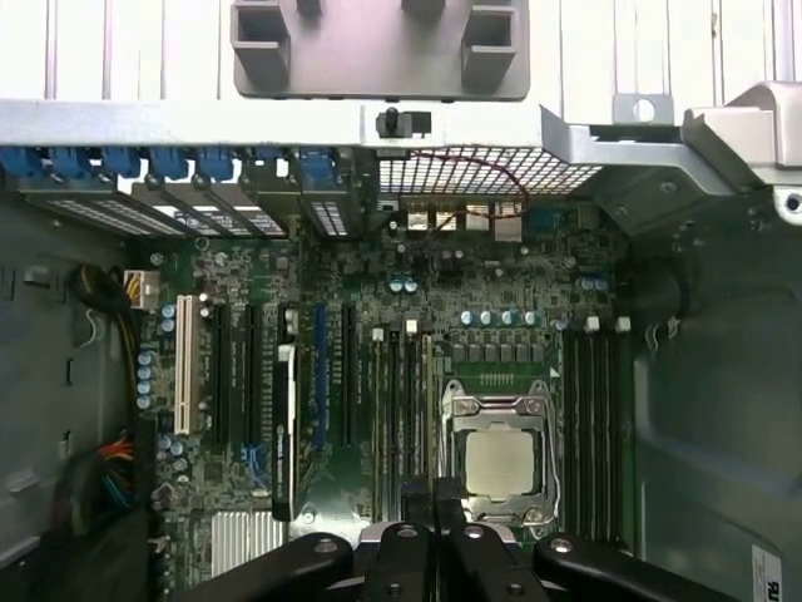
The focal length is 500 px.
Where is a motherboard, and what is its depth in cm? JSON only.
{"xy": [305, 429], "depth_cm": 26.3}
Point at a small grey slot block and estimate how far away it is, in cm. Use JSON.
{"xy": [260, 36], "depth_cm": 32.2}
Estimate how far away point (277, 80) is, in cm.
33.7
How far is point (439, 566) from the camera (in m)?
0.121
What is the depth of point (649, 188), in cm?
23.2
